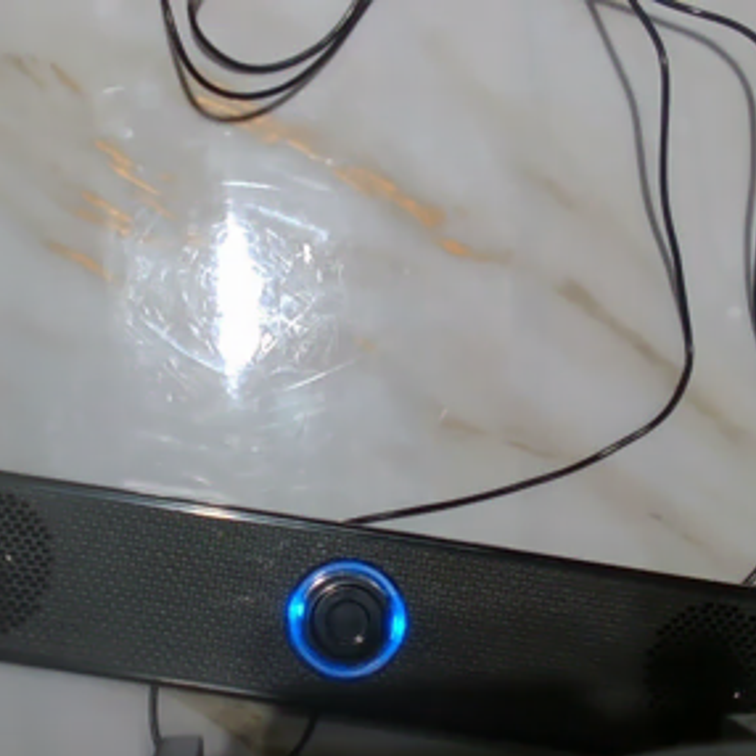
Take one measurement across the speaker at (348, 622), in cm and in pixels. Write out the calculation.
Actual span: about 5.8 cm
Opposite edges: (334, 712), (363, 529)
Span in the image = sqrt((363 - 334)^2 + (712 - 529)^2) = 185 px
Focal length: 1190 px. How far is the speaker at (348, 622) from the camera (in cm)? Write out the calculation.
Distance = focal length * actual span / span in the image = 1190 * 5.8 / 185 = 37.3 cm
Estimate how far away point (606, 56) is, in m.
0.42
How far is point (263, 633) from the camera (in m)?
0.37
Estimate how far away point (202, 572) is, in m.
0.37
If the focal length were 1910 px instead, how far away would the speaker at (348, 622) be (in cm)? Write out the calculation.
Distance = focal length * actual span / span in the image = 1910 * 5.8 / 185 = 59.9 cm
